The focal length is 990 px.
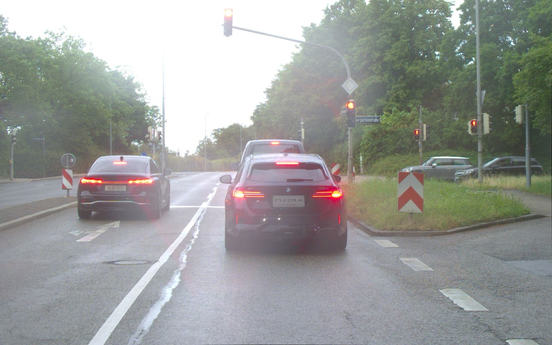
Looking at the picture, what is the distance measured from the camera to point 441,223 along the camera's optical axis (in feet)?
59.7

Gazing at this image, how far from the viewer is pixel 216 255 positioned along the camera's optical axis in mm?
14544

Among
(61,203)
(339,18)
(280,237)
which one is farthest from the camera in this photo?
(339,18)

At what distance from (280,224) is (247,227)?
51cm

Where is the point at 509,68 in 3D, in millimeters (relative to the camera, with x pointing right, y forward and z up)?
(13768, 57630, 5848)

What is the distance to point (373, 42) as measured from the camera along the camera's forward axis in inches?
2762

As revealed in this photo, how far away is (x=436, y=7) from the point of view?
228ft

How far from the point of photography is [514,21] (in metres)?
61.3

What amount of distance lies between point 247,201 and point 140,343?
6543 millimetres

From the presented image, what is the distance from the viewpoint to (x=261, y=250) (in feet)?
48.2

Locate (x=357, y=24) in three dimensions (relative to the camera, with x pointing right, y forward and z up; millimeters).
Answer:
(6425, 76090, 11064)

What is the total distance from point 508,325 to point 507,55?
5329 centimetres

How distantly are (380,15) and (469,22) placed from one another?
9189 mm

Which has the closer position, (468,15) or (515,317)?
(515,317)

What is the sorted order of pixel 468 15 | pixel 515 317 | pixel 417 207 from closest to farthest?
pixel 515 317 < pixel 417 207 < pixel 468 15

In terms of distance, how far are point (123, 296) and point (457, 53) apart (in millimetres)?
55477

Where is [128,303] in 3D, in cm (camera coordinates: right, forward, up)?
(-148, 997, -136)

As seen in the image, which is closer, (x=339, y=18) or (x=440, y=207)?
(x=440, y=207)

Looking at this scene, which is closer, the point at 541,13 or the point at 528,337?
the point at 528,337

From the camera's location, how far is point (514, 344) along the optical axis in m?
8.12

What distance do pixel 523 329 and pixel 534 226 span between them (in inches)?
478

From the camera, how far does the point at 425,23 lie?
2758 inches

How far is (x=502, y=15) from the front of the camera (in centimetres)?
5992
